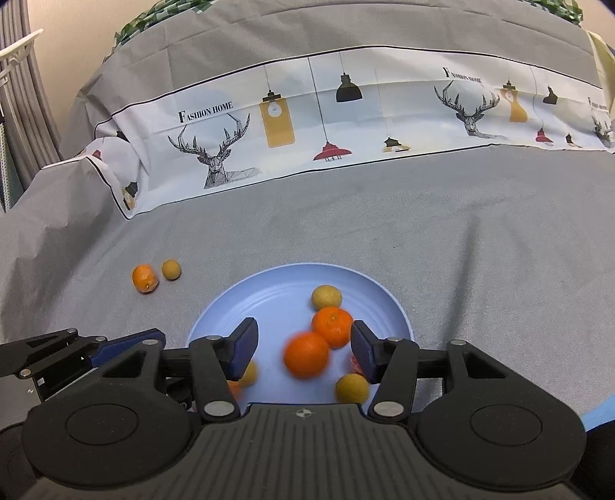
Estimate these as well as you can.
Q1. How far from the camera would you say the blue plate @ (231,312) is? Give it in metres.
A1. 0.288 m.

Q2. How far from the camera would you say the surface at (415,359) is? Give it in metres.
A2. 0.082 m.

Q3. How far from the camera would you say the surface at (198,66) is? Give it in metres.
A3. 0.521 m.

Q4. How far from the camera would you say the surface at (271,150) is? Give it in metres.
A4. 0.607 m.

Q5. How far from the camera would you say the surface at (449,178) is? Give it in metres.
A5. 0.438 m.

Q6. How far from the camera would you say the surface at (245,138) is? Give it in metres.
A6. 0.603 m.

